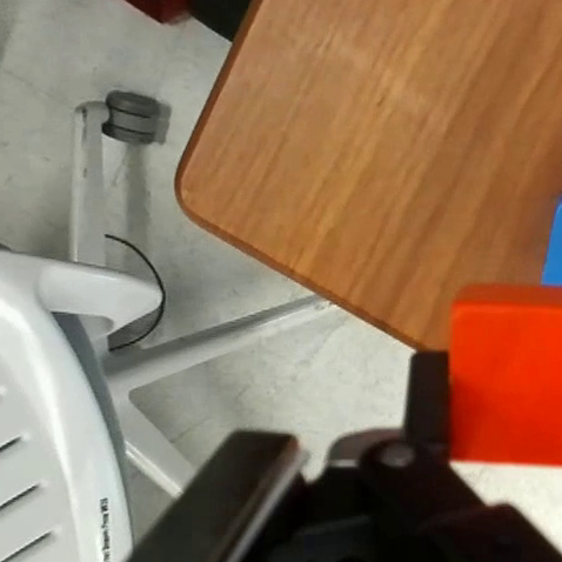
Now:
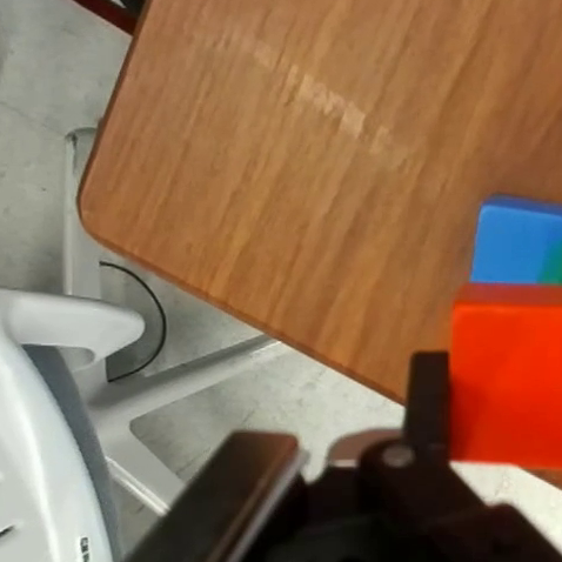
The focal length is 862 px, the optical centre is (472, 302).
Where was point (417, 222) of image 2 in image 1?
[490, 215]
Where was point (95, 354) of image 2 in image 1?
[114, 323]
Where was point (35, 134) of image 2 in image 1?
[41, 105]
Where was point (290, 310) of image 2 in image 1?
[369, 289]
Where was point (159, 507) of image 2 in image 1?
[162, 483]
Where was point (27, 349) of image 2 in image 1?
[55, 316]
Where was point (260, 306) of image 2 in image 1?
[341, 283]
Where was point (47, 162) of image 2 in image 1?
[51, 133]
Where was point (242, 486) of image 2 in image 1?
on the gripper
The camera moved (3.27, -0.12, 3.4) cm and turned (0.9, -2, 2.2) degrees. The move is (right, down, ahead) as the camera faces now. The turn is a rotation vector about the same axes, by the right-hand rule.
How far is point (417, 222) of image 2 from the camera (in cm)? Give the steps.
In image 1: (490, 215)
Lens distortion: small
Without the rotation = (490, 215) rotated by (-0.9, 2, -2.2) degrees = (517, 227)
Shift in x = 517 − 417 = 100 px
Pixels from centre = 517 − 472 = 45 px
Depth = (focal length × move right − pixels from centre × move ahead) ÷ shift = (862 × 3.27 − 45 × 3.4) ÷ 100 = (2818.74 − 153) ÷ 100 = 2665.74 ÷ 100 = 26.7 cm
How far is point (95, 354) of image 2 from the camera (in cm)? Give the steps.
In image 1: (114, 323)
Lens distortion: small
Without the rotation = (114, 323) rotated by (-0.9, 2, -2.2) degrees = (150, 349)
Shift in x = 150 − 95 = 55 px
Pixels from centre = 150 − 472 = -322 px
Depth = (focal length × move right − pixels from centre × move ahead) ÷ shift = (862 × 3.27 − (-322) × 3.4) ÷ 55 = (2818.74 − (-1094.8)) ÷ 55 = 3913.54 ÷ 55 = 71.2 cm
